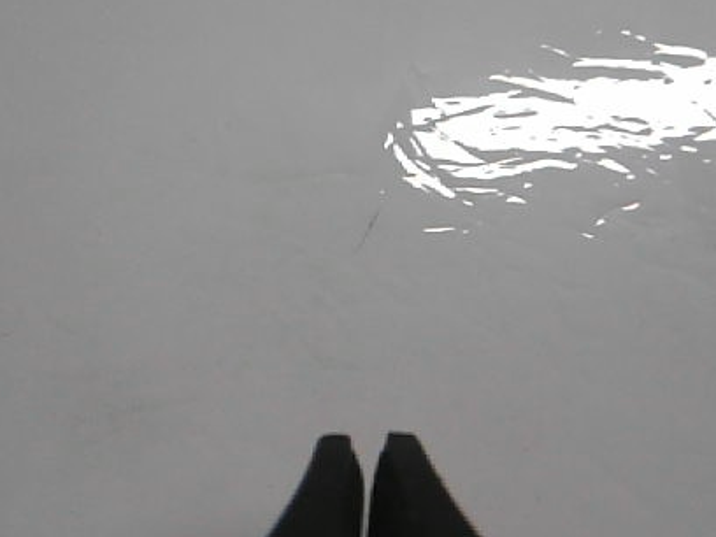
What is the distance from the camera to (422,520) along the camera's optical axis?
0.294ft

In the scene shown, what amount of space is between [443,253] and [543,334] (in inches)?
1.65

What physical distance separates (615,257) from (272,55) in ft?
0.468

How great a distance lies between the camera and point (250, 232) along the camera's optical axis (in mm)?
295

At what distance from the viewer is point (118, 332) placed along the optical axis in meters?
0.285

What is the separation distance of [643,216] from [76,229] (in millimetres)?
193

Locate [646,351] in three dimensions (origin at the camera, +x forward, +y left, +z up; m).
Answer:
(0.274, -0.091, -0.026)

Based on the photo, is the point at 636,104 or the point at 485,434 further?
the point at 636,104

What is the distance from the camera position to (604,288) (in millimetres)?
282

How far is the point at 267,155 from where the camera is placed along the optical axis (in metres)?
0.305

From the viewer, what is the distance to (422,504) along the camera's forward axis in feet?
0.305

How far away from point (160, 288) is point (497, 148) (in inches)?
4.93

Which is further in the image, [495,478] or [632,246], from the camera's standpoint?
[632,246]

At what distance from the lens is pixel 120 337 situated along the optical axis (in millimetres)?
285

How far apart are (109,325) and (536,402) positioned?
14.0 centimetres

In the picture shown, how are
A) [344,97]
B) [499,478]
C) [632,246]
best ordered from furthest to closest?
1. [344,97]
2. [632,246]
3. [499,478]

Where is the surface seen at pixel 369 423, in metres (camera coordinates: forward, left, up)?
(0.272, -0.004, -0.049)

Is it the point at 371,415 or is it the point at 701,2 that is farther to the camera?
the point at 701,2

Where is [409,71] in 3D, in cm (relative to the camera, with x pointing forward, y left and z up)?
(31.4, -1.9, 7.2)

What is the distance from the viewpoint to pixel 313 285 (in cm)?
28.8

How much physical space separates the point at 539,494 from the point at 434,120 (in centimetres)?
13.1

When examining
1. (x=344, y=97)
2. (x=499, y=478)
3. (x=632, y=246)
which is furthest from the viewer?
(x=344, y=97)

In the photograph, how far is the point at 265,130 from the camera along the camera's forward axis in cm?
30.8
